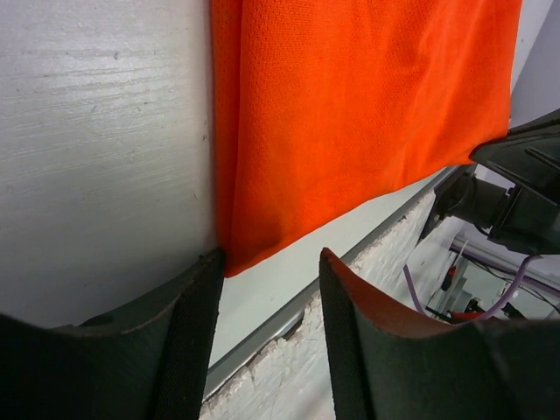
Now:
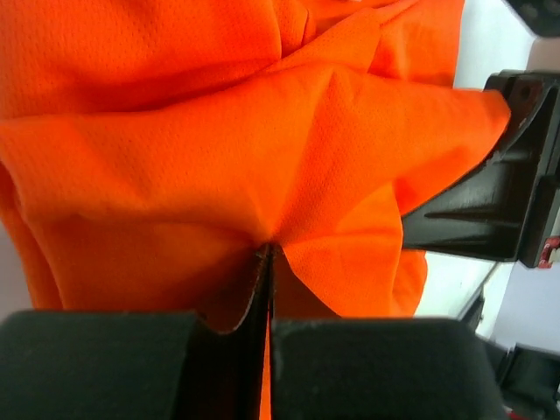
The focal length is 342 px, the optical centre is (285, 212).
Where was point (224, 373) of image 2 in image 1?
on the gripper
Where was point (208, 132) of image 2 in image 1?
out of view
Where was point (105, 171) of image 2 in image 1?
out of view
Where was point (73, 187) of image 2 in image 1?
out of view
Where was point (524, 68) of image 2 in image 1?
out of view
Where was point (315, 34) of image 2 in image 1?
out of view
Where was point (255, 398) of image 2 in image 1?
on the gripper
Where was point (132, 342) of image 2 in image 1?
on the gripper
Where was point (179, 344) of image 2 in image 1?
on the gripper
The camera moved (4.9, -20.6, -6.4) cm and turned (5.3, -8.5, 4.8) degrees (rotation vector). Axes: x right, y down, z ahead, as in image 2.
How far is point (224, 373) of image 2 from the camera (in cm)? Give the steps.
Same point in image 1: it moves with the camera, so can't triangulate
Depth ≈ 5.3 cm
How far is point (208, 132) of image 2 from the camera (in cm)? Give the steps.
Same point in image 1: out of view, so can't triangulate
Depth ≈ 10.6 cm
